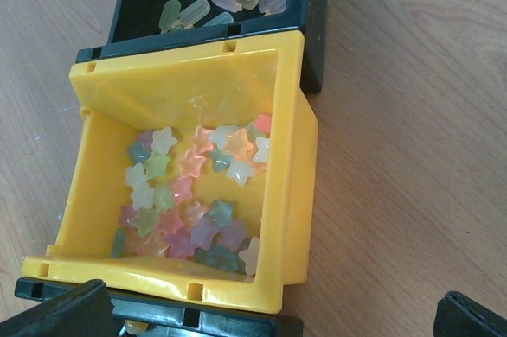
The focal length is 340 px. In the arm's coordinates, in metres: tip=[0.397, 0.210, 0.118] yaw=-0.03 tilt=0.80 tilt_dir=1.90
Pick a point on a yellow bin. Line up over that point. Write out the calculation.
Yellow bin: at (211, 85)
Spot straight below the gripper: (340, 297)
Error right in the picture ≈ -0.054 m
Error up in the picture ≈ 0.110 m
Picture right, in the arm's axes = (cos(yaw), sin(yaw)) = (cos(-0.03), sin(-0.03)) = (1.000, -0.030)
Picture up, in the arm's axes = (-sin(yaw), cos(yaw)) = (0.030, 1.000)
Move = error right × picture right + error up × picture up = -0.054 × (1.000, -0.030) + 0.110 × (0.030, 1.000) = (-0.051, 0.112) m
Goal = tip + move = (0.397, 0.210) + (-0.051, 0.112) = (0.346, 0.322) m
Distance to move = √((-0.051)² + 0.112²) = 0.123 m
Already lined up (within 0.02 m)? 0.123 ≥ 0.02, so no
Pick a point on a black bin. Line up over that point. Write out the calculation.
Black bin: at (136, 14)
Spot straight below the gripper: (340, 297)
Error right in the picture ≈ -0.143 m
Error up in the picture ≈ 0.209 m
Picture right, in the arm's axes = (cos(yaw), sin(yaw)) = (cos(-0.03), sin(-0.03)) = (1.000, -0.030)
Picture up, in the arm's axes = (-sin(yaw), cos(yaw)) = (0.030, 1.000)
Move = error right × picture right + error up × picture up = -0.143 × (1.000, -0.030) + 0.209 × (0.030, 1.000) = (-0.137, 0.213) m
Goal = tip + move = (0.397, 0.210) + (-0.137, 0.213) = (0.260, 0.423) m
Distance to move = √((-0.137)² + 0.213²) = 0.253 m
Already lined up (within 0.02 m)? 0.253 ≥ 0.02, so no
